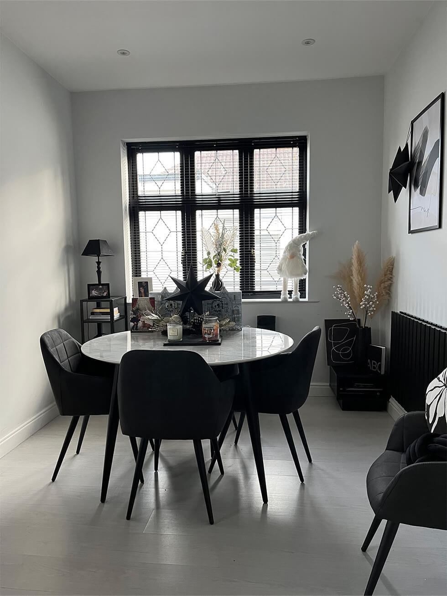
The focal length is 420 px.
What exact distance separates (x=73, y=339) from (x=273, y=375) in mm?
1250

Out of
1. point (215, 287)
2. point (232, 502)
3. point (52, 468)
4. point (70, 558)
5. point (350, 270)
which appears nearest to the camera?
point (70, 558)

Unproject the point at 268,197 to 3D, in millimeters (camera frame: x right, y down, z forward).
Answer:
(427, -945, 3943)

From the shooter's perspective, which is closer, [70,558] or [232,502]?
[70,558]

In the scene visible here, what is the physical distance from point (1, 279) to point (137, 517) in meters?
1.75

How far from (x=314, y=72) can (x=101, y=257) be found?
2.46 m

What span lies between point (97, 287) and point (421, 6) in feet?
10.2

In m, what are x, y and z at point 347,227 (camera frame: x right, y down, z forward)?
(1.11, -0.63, 3.74)

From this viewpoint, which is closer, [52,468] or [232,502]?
[232,502]

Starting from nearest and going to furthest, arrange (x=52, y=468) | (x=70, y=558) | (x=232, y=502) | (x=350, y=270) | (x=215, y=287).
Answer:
(x=70, y=558), (x=232, y=502), (x=52, y=468), (x=215, y=287), (x=350, y=270)

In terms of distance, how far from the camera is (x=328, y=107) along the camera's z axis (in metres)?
3.67

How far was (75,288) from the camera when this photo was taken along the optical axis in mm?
3893

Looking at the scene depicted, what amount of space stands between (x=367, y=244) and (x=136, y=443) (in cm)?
257

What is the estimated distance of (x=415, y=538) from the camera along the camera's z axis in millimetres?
1866

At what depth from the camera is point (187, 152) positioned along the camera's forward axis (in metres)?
3.98

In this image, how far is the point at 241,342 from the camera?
2.39m

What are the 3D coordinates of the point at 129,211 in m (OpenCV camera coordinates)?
(-0.92, -0.84, 4.07)

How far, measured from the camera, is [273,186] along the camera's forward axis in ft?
12.9

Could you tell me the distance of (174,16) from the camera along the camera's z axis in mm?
2631

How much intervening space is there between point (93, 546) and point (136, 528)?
8.0 inches

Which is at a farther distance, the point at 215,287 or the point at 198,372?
the point at 215,287

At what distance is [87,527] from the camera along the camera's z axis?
6.46 feet

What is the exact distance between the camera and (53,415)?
341 centimetres
